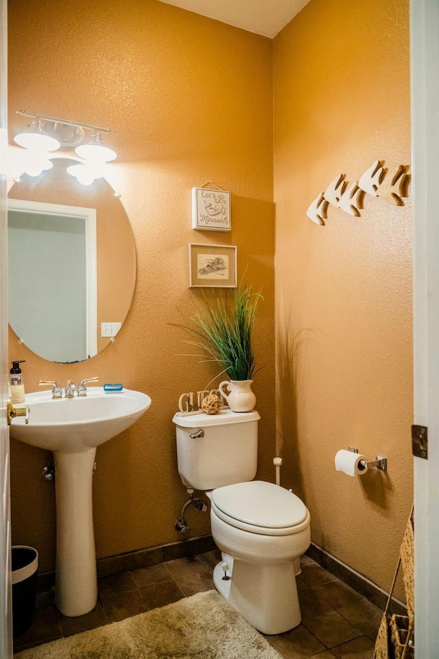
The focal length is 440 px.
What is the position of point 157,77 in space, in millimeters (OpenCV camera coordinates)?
(-321, -1302, 2291)

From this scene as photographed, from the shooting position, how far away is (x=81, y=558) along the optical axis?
73.8 inches

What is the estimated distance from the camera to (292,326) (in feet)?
8.06

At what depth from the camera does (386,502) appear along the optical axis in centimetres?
185

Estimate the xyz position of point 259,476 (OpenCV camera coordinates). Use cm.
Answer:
(23, 85, 257)

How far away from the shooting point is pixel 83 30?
2.11 meters

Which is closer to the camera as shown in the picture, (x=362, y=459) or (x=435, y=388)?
(x=435, y=388)

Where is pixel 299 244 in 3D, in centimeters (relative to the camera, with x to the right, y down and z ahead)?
(43, -46, 239)

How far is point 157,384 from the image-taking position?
2.30 m

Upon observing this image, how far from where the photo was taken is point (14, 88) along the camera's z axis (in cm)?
197

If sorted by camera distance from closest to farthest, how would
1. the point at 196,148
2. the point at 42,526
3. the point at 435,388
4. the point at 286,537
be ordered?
the point at 435,388, the point at 286,537, the point at 42,526, the point at 196,148

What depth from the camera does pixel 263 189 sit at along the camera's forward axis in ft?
8.48

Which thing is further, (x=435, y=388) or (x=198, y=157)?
(x=198, y=157)

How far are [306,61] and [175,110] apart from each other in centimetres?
73

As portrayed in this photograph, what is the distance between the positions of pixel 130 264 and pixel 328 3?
5.21 ft

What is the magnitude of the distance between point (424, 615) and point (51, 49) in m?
2.51

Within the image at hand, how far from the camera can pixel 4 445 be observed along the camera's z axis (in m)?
0.91

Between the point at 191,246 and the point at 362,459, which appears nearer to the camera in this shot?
the point at 362,459

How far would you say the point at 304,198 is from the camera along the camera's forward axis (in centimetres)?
235

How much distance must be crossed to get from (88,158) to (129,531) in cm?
182

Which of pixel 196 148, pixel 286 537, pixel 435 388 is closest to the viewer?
pixel 435 388

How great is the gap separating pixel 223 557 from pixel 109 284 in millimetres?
1426

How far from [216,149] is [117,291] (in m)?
0.98
